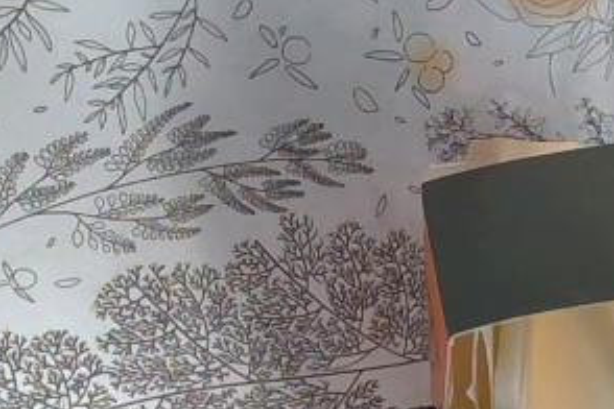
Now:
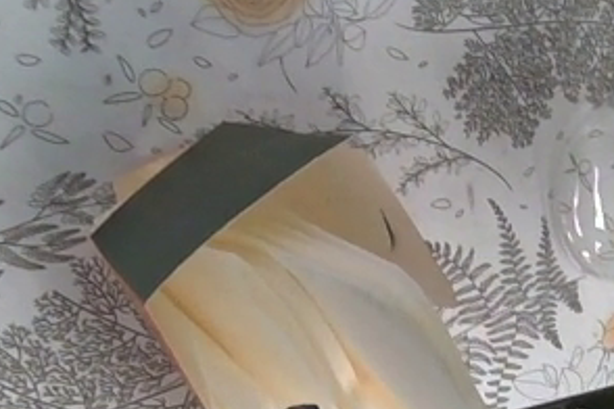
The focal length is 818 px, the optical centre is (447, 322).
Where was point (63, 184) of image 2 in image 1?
[299, 131]
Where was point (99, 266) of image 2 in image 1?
[307, 226]
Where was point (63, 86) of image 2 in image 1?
[330, 28]
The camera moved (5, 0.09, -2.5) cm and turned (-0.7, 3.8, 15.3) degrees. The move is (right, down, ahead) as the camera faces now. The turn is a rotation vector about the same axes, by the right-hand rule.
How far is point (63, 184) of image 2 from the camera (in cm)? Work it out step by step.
Match in image 1: (299, 131)
Lens distortion: small
With the camera's turn undone = (299, 131) rotated by (0.7, -3.8, -15.3) degrees = (195, 171)
Shift in x = 195 − 63 = 132 px
Pixels from centre = 195 − 447 = -252 px
Depth = (focal length × move right − pixels from centre × move ahead) / shift = (818 × 5 − (-252) × (-2.5)) / 132 = (4090 − 630) / 132 = 3460 / 132 = 26.2 cm
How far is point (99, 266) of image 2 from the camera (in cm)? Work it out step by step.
Match in image 1: (307, 226)
Lens distortion: small
With the camera's turn undone = (307, 226) rotated by (0.7, -3.8, -15.3) degrees = (229, 263)
Shift in x = 229 − 99 = 130 px
Pixels from centre = 229 − 447 = -218 px
Depth = (focal length × move right − pixels from centre × move ahead) / shift = (818 × 5 − (-218) × (-2.5)) / 130 = (4090 − 545) / 130 = 3545 / 130 = 27.3 cm
